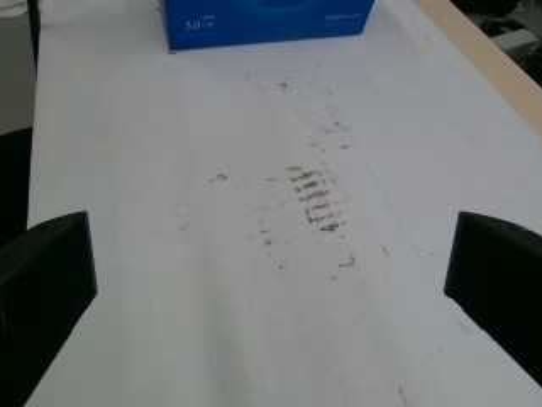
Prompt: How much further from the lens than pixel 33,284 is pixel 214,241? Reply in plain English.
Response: Estimated 227mm.

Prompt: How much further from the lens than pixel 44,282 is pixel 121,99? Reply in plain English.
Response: Estimated 297mm.

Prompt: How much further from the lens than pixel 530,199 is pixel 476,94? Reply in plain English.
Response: Estimated 79mm.

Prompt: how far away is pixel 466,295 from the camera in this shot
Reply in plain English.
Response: The camera is 96mm from pixel 466,295.

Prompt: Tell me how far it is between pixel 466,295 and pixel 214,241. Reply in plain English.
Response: About 217mm apart.

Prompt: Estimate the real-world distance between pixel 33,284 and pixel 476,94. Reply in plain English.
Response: Looks like 487mm.

